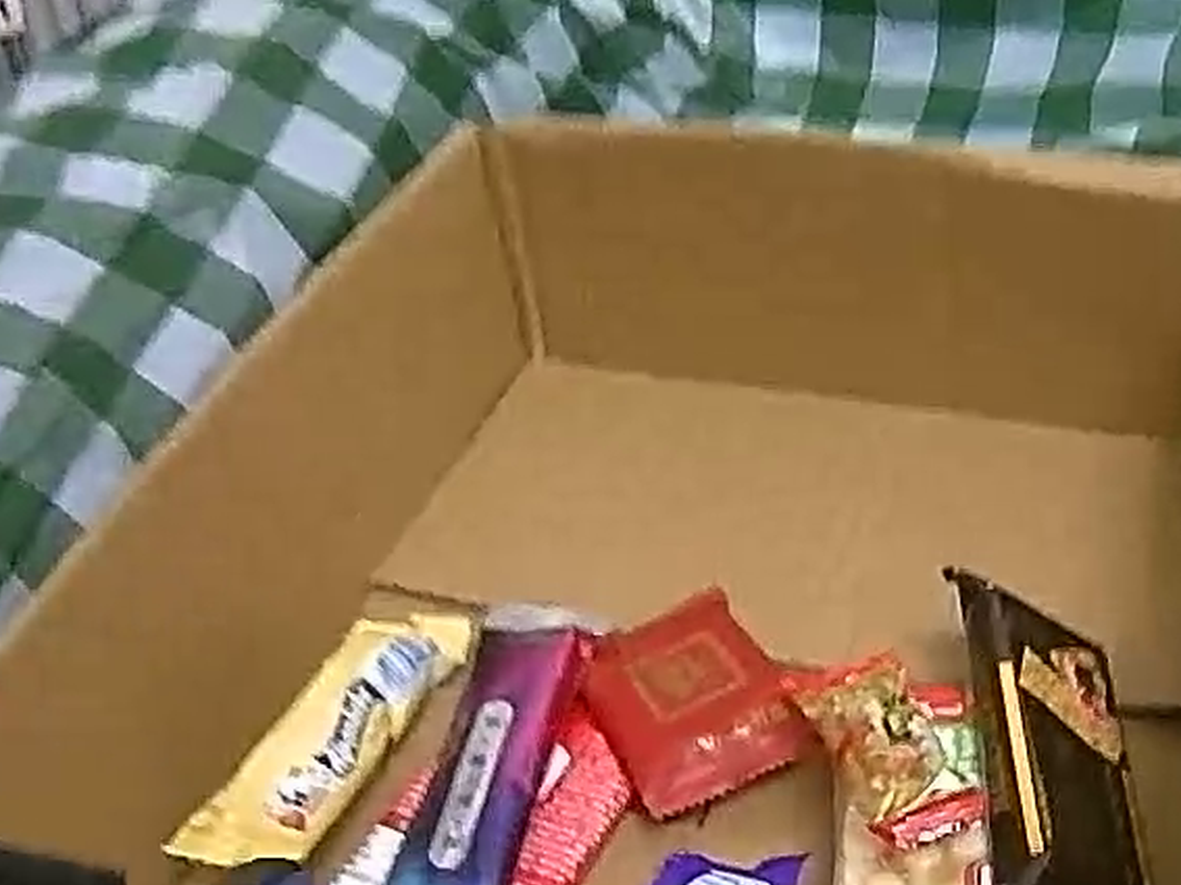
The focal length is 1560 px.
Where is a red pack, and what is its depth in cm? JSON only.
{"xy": [694, 704], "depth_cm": 41.8}
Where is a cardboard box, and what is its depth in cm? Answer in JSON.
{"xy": [613, 367], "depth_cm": 56.7}
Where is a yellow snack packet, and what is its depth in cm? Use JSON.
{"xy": [334, 734], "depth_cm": 39.7}
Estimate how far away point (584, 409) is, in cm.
54.9
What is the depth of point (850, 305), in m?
0.523
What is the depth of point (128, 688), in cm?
37.0
